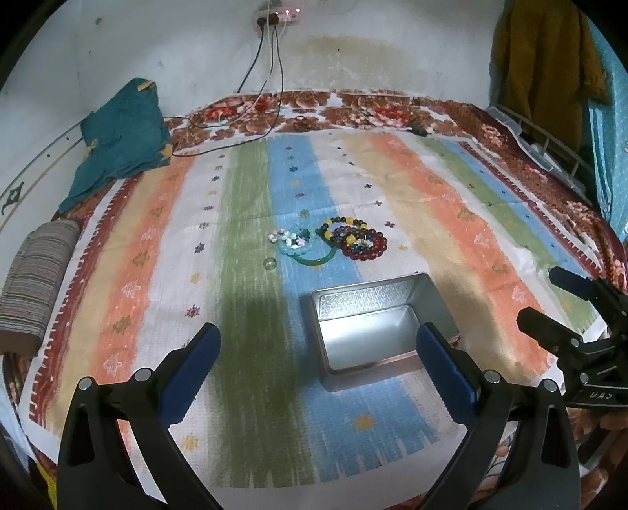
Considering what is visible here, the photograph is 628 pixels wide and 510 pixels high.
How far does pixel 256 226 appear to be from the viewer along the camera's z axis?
410 mm

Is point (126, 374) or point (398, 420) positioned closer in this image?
point (398, 420)

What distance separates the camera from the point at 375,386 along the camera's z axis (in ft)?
0.763

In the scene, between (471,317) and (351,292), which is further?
(471,317)

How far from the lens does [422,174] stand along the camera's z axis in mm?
545

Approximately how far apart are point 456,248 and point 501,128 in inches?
40.29

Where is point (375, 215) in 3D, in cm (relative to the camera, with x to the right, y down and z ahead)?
(10.4, -7.9, 42.9)

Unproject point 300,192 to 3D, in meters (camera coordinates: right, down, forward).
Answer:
(-0.035, -0.135, 0.477)

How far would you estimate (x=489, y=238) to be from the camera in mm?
404

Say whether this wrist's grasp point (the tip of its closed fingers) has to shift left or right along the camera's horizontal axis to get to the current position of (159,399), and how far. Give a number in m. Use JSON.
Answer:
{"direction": "left", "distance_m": 0.050}

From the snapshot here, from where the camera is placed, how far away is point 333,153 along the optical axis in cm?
59.8

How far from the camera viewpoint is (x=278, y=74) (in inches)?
30.50

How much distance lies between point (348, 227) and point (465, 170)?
0.502 metres

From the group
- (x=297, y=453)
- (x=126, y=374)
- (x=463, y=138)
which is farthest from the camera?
(x=463, y=138)

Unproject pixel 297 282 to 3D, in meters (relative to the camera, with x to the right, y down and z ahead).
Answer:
(-0.029, 0.033, 0.335)

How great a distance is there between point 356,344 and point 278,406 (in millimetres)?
116

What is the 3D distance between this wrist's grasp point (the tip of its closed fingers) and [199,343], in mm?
65

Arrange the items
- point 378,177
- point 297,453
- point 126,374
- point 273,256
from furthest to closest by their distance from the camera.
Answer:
point 378,177 > point 273,256 > point 126,374 > point 297,453

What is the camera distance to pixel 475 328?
0.895ft

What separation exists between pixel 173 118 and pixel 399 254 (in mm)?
1032

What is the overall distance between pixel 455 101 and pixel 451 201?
0.910 metres

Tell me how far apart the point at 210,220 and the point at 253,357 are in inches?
10.92

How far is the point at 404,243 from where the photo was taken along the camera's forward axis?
15.12 inches

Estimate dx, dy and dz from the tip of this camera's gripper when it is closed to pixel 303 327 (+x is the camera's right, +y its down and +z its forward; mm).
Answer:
(-17, 49, 156)

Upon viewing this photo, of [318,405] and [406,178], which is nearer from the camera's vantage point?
[318,405]

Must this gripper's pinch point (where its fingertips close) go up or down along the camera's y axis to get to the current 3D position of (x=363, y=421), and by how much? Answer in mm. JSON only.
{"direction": "down", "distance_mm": 127}

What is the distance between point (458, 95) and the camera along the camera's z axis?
0.891 metres
